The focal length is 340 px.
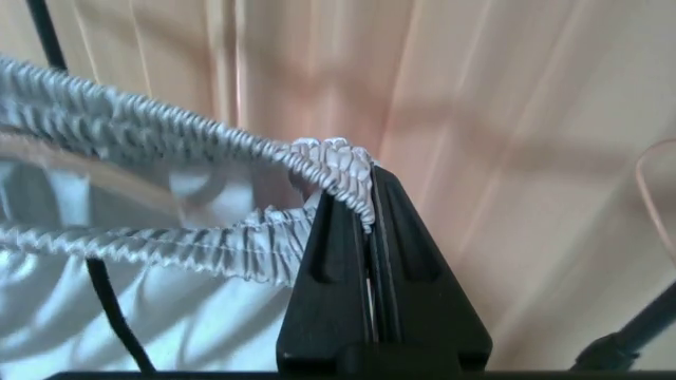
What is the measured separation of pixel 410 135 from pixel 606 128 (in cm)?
28.8

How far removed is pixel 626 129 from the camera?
504mm

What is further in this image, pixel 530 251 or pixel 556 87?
pixel 530 251

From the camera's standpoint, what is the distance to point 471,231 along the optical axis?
68.4cm

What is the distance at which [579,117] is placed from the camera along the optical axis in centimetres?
50.6

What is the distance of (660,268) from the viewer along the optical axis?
0.65 m

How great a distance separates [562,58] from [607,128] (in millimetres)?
138

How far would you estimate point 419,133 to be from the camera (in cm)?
58.0

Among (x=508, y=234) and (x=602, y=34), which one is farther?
(x=508, y=234)

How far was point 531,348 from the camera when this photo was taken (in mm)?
878

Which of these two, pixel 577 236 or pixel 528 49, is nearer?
pixel 528 49

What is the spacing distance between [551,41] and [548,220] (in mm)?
325

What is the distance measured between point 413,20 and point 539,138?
270 millimetres

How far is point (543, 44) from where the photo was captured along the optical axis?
45.8 cm

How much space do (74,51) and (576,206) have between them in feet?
3.14

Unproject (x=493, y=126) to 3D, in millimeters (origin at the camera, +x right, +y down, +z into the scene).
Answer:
(248, -101, 542)

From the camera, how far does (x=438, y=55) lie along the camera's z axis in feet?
1.63

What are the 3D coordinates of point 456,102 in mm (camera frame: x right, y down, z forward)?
(187, -135, 534)

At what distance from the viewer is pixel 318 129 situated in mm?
618

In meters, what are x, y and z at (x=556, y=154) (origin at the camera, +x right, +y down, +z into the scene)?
(0.352, -0.056, 0.549)

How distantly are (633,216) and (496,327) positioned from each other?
0.41 metres
